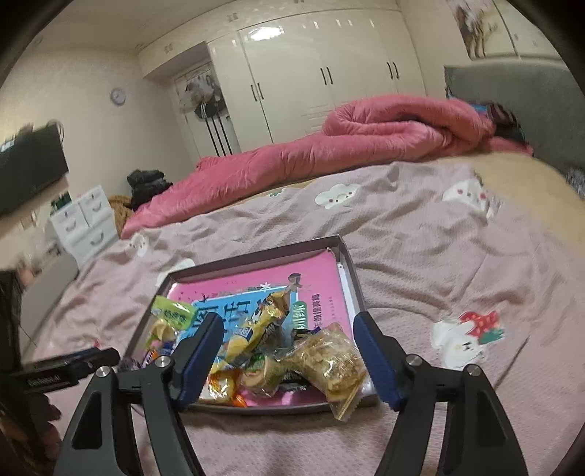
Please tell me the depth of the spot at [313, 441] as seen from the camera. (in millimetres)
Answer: ~138 mm
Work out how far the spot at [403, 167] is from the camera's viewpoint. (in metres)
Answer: ~0.473 m
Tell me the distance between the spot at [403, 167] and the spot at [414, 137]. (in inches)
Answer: ~12.2 in
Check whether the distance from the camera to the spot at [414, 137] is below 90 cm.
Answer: yep
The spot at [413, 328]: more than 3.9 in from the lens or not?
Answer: yep
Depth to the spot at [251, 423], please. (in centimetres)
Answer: ~16.1 cm
